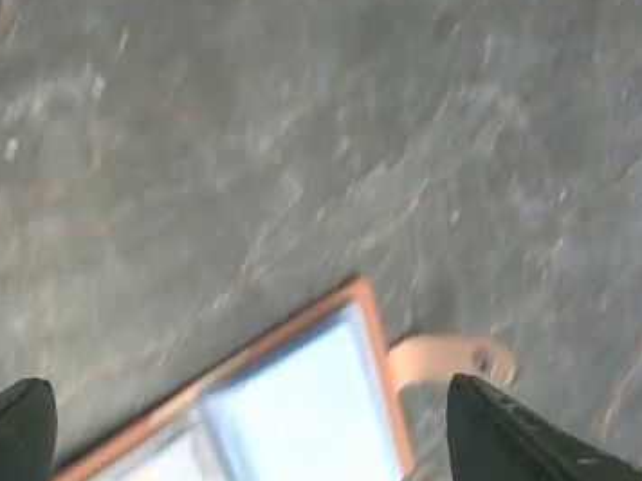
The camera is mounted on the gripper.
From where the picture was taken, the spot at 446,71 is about 31.2 cm away.
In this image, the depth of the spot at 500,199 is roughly 35.1 cm.
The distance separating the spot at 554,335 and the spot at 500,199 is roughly 9.5 cm.
